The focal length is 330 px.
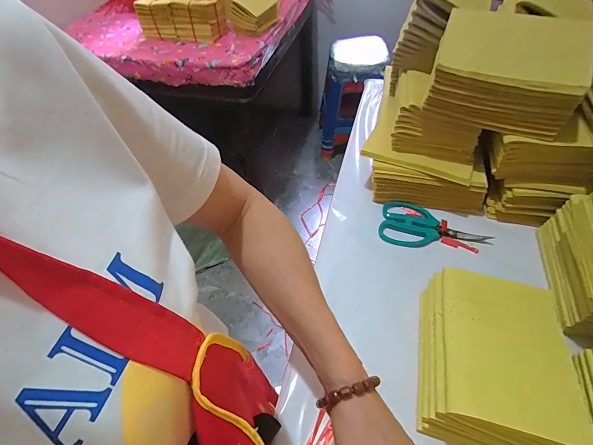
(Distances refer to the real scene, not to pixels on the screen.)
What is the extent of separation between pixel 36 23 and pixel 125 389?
181 mm

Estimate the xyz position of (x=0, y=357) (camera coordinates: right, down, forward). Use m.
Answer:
(-0.108, 0.049, 0.111)

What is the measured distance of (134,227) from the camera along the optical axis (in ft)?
0.563

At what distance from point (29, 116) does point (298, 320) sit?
23.4cm

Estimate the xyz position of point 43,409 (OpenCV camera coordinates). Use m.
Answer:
(-0.095, 0.070, 0.115)

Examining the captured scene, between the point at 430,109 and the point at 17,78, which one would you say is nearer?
the point at 17,78

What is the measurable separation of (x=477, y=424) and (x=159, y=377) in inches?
11.18

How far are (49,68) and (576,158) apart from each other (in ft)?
1.829

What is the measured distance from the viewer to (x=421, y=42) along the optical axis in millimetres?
521

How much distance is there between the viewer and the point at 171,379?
147 mm

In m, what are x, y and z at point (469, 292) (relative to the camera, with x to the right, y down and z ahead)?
(0.191, 0.077, 0.379)

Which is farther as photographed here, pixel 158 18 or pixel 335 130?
pixel 335 130

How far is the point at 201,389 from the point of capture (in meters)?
0.157

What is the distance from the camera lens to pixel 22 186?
0.440 feet

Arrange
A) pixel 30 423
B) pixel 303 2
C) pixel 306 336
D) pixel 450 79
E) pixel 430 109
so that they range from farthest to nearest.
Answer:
pixel 303 2 > pixel 430 109 > pixel 450 79 > pixel 306 336 > pixel 30 423

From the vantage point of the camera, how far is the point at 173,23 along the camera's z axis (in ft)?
4.175

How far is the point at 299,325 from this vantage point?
0.939ft

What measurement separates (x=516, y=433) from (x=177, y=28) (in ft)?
4.984

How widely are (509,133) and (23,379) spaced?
536mm

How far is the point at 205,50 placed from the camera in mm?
1220

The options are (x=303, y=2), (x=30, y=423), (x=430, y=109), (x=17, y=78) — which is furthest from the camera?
(x=303, y=2)

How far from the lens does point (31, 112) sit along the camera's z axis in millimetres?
146

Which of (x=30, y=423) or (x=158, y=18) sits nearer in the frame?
(x=30, y=423)
